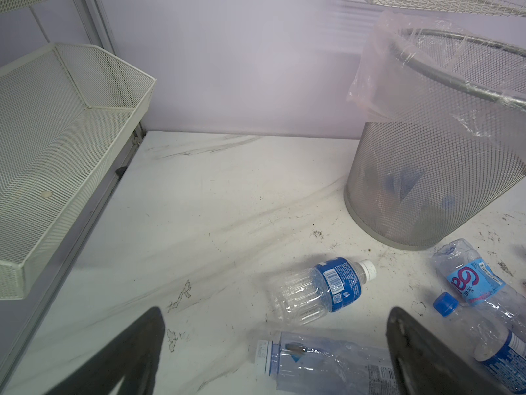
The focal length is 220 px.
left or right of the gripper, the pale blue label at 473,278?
right
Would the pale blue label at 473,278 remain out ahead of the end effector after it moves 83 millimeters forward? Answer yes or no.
Yes.
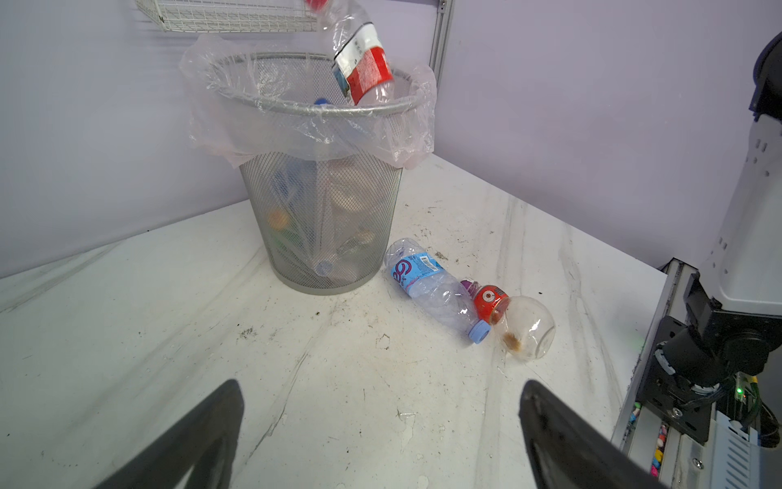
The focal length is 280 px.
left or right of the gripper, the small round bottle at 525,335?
right
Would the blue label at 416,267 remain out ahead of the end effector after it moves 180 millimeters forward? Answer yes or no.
Yes.
